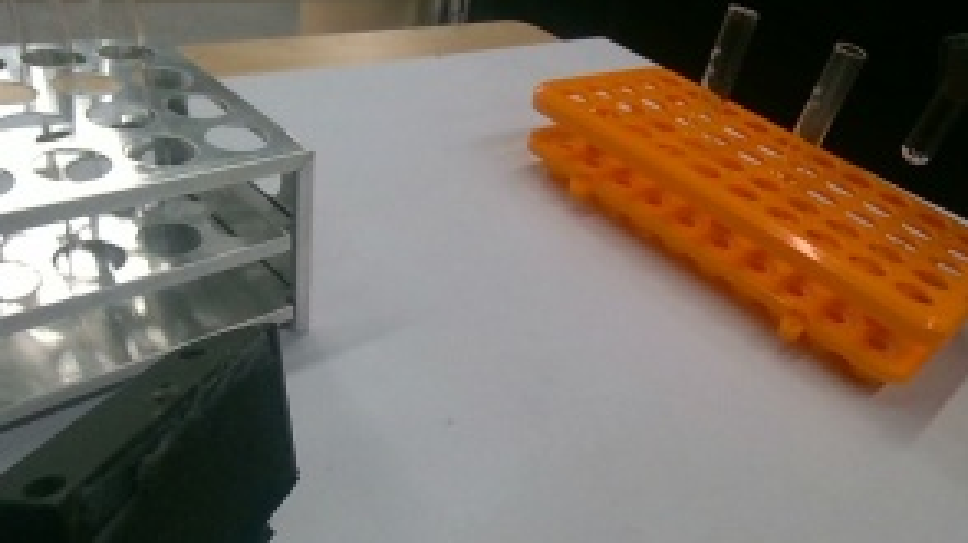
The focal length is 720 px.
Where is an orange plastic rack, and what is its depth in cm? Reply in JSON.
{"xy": [870, 274], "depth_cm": 31.8}
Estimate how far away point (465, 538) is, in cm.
21.8
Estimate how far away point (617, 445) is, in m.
0.26
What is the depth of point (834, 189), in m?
0.38
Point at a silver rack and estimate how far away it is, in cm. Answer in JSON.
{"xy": [93, 195], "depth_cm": 18.4}
